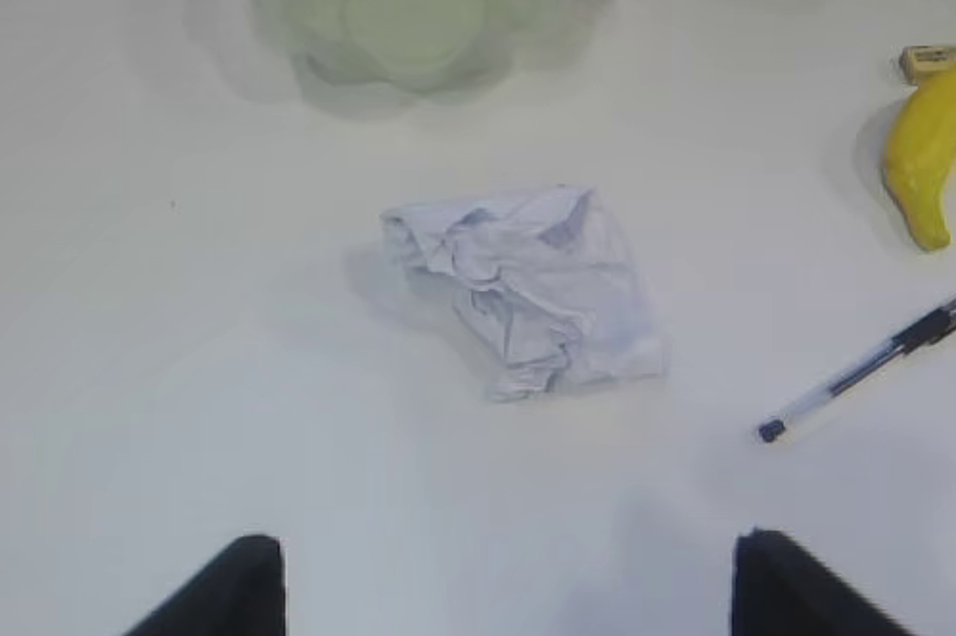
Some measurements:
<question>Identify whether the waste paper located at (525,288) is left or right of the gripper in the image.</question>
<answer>right</answer>
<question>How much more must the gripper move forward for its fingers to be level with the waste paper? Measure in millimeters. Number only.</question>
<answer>282</answer>
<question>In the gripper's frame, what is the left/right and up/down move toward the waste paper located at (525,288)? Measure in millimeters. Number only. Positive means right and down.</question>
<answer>[11, 46]</answer>
